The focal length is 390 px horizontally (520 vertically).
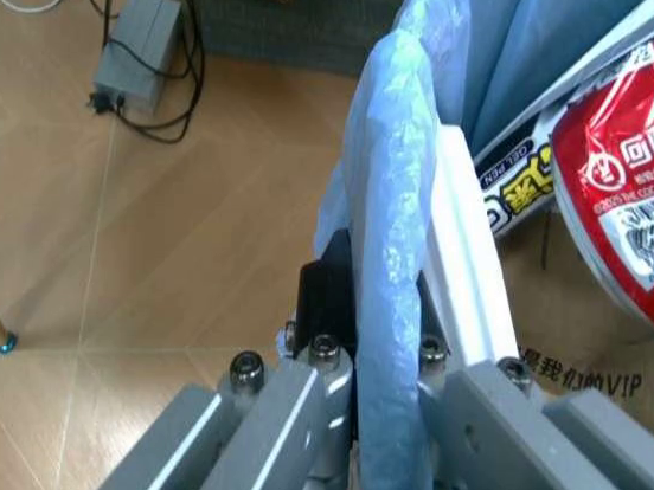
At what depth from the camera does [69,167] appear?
0.823 metres

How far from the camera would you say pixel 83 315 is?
0.734 m

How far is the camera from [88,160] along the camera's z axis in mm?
838

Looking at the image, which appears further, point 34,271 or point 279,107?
point 279,107

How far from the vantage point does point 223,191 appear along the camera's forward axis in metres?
0.887

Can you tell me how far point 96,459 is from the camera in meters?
0.667

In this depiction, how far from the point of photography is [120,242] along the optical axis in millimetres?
795

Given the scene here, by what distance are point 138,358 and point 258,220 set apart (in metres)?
0.329

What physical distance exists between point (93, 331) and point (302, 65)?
2.295 feet

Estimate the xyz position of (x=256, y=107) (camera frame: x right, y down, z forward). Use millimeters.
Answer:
(-181, -263, 982)

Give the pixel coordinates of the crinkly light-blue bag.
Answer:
[392, 263]

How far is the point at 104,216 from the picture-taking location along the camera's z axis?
805mm

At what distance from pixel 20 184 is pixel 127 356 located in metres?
0.368

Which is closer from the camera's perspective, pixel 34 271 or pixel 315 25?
pixel 34 271

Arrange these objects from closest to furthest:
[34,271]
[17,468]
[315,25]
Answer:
[17,468] < [34,271] < [315,25]

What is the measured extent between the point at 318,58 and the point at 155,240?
1.796 ft

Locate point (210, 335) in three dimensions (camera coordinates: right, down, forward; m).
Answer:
(-0.239, 0.139, 0.780)

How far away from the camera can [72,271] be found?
0.755 meters
